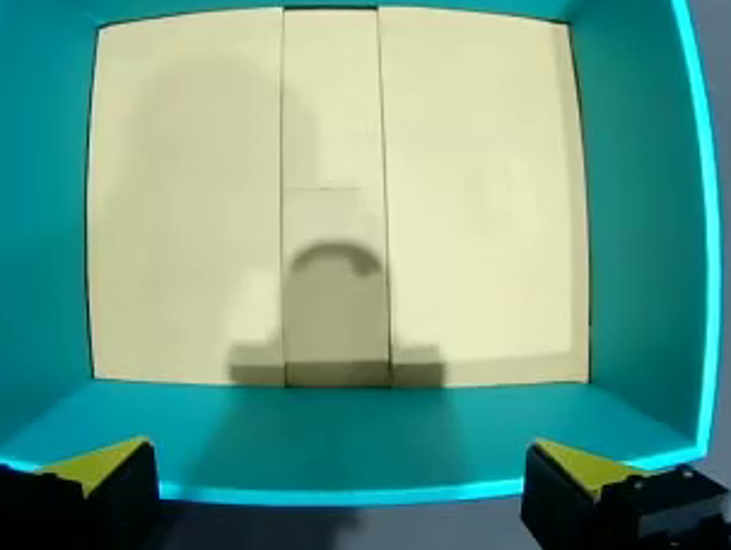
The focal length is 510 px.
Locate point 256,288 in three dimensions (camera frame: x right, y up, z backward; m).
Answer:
(-0.071, -0.009, -0.329)

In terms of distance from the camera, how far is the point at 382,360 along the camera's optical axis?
13.09 inches

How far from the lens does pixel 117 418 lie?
25.9cm

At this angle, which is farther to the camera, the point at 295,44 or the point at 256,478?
the point at 295,44

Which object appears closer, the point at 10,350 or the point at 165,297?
the point at 10,350

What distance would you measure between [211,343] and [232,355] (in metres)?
0.017

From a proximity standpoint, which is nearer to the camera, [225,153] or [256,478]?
[256,478]

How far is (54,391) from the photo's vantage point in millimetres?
272

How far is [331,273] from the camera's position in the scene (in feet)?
1.083

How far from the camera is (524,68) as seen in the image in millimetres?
331

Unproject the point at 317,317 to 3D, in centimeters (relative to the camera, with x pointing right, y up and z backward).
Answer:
(-3.1, -2.7, -33.0)

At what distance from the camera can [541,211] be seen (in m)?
0.335

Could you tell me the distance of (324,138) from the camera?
0.327 meters

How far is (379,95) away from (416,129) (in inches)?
1.31

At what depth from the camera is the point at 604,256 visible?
0.317m

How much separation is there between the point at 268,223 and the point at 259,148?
50 mm

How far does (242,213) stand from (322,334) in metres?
0.094

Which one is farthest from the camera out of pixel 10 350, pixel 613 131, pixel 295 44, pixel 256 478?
pixel 295 44

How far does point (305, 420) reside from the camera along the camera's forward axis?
276mm

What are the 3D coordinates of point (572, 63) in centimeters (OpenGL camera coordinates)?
(15.4, 15.5, -33.3)

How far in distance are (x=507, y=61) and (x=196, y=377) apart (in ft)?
1.010

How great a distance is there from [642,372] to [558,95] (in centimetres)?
20.0

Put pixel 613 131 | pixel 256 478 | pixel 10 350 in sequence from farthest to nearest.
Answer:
pixel 613 131
pixel 10 350
pixel 256 478
